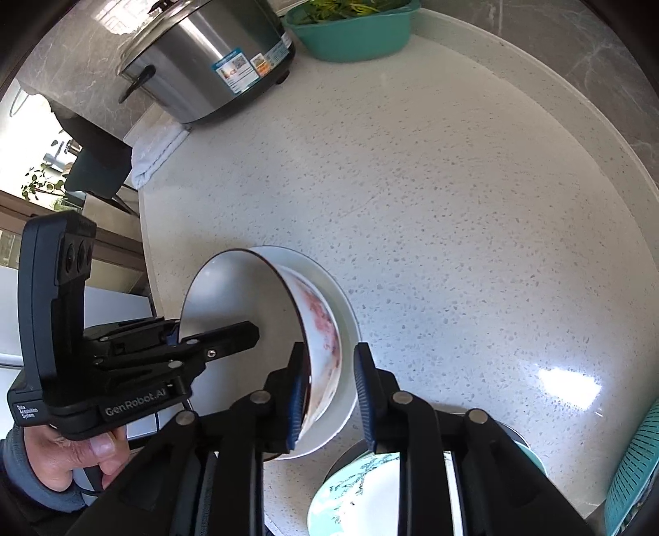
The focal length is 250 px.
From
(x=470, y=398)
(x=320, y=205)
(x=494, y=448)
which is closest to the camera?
(x=494, y=448)

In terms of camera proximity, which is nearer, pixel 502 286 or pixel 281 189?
pixel 502 286

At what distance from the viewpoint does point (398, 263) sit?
0.20 meters

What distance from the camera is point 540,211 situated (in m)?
0.17

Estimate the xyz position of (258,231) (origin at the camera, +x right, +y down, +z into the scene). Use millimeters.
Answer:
(-74, -51, 249)

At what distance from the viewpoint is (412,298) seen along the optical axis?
0.620 ft

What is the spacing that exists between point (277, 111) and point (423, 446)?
1.213 feet

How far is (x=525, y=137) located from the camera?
18.3 cm

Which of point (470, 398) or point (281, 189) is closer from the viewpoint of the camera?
point (470, 398)

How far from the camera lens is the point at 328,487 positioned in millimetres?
138

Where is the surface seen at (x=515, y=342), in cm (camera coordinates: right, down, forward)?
(14.3, 4.7, 15.6)

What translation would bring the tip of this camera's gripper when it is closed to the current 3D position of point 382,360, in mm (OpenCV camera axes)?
(38, 24, 58)

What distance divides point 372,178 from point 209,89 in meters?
0.26

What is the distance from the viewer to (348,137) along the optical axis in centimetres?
23.9

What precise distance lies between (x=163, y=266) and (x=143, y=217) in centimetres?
13.3

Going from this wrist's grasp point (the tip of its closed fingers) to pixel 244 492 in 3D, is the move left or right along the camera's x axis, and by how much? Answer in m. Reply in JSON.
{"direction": "left", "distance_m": 0.021}

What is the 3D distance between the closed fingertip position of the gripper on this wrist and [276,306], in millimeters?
54

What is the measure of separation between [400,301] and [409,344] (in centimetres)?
3.4

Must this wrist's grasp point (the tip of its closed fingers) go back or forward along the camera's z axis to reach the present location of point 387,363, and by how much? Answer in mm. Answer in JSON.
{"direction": "forward", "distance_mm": 56}

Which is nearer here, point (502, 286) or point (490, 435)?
point (490, 435)

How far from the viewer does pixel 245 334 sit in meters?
0.16

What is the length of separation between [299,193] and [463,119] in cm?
19.9

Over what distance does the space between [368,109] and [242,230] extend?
19.8cm

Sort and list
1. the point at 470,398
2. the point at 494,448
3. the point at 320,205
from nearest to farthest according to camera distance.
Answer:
the point at 494,448 → the point at 470,398 → the point at 320,205

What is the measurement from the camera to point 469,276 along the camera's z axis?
0.18m

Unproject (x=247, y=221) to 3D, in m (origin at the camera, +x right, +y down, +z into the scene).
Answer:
(-0.089, -0.065, 0.256)

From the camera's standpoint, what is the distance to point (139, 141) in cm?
36.7
